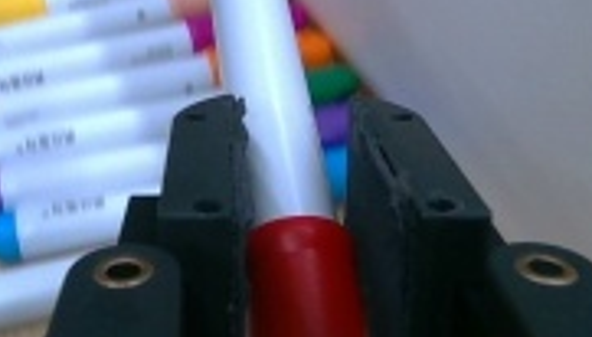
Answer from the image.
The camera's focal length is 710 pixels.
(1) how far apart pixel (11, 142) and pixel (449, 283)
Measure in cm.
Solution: My estimate is 17.2 cm.
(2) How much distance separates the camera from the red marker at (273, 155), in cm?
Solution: Roughly 10.8 cm from the viewpoint.
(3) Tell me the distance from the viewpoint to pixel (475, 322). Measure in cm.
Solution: The depth is 7.7 cm.
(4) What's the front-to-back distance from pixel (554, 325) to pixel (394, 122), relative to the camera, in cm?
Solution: Approximately 3.0 cm.
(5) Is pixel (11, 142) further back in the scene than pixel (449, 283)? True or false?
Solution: true
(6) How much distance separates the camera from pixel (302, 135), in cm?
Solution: Pixel (302, 135) sits about 11.3 cm away.
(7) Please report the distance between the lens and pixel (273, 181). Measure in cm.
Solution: 10.3 cm or so.
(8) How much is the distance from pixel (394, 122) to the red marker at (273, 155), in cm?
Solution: My estimate is 2.1 cm.
